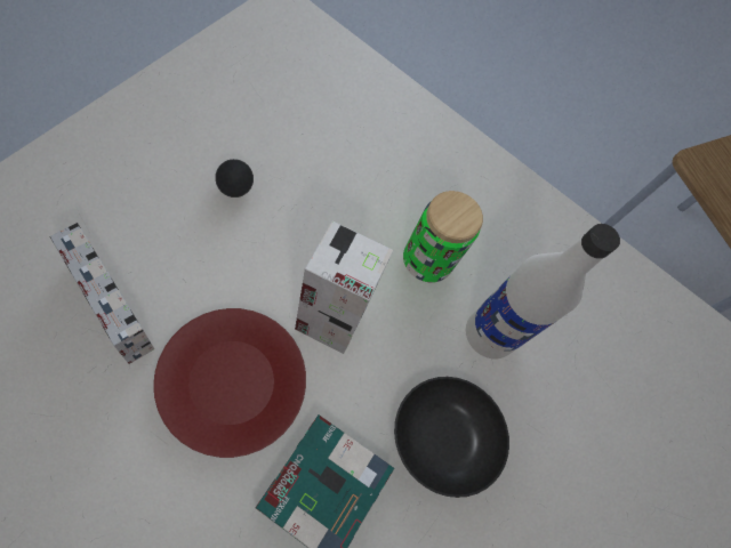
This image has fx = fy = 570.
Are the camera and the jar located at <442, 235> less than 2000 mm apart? Yes.
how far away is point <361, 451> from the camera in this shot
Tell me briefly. The picture puts point <361, 451> at a depth of 703 mm.
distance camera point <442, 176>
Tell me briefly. Point <442, 176> is at a depth of 940 mm.
